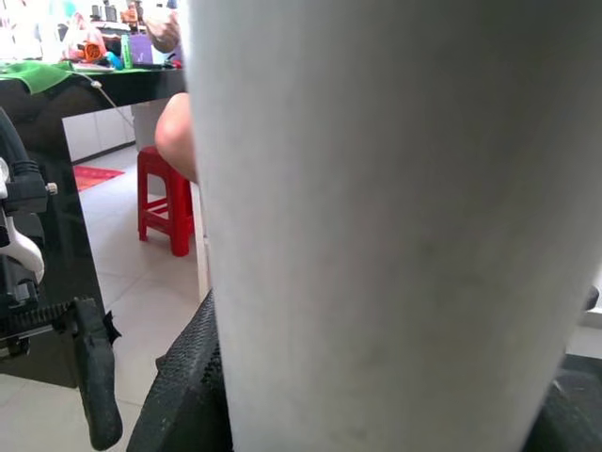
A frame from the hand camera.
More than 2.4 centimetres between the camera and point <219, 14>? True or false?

true

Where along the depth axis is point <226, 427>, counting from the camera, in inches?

2.6 inches

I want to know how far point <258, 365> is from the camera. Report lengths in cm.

6.0 centimetres

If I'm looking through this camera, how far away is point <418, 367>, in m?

0.052 metres

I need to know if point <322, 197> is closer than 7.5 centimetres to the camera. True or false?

true

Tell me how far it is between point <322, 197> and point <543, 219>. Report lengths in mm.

27 millimetres

